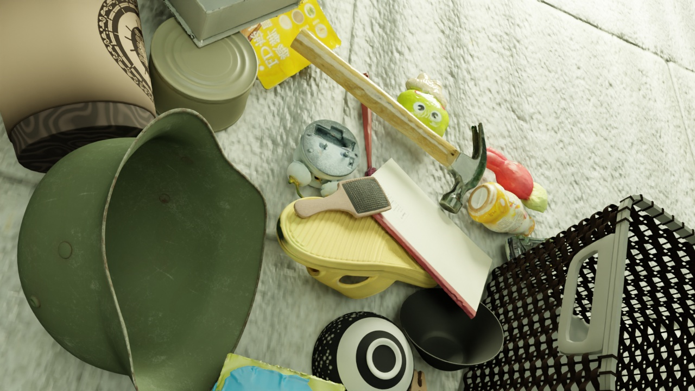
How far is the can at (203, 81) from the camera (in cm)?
61.5
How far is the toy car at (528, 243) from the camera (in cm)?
74.8
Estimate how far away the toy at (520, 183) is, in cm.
77.3
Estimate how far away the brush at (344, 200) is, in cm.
56.6
